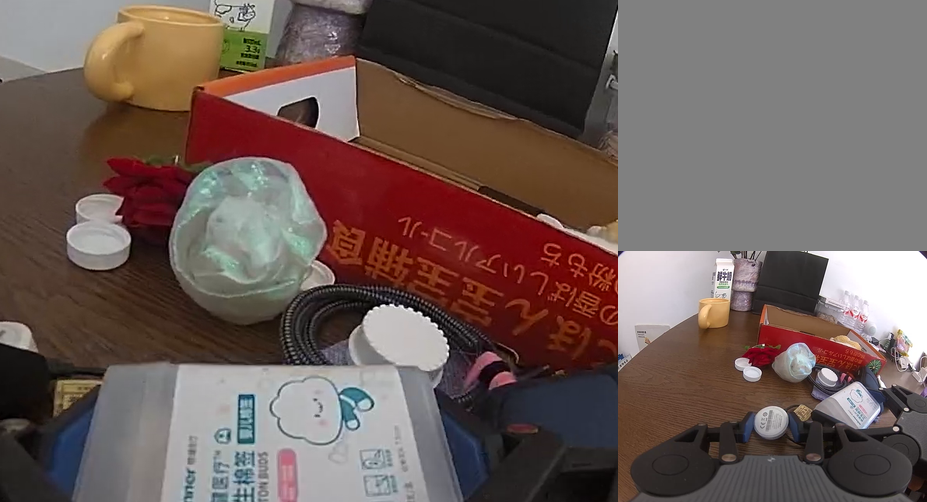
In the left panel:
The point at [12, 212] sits 27 cm from the camera.
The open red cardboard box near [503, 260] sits 24 cm from the camera.
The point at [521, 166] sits 44 cm from the camera.
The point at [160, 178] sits 25 cm from the camera.
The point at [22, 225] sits 27 cm from the camera.
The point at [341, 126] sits 46 cm from the camera.
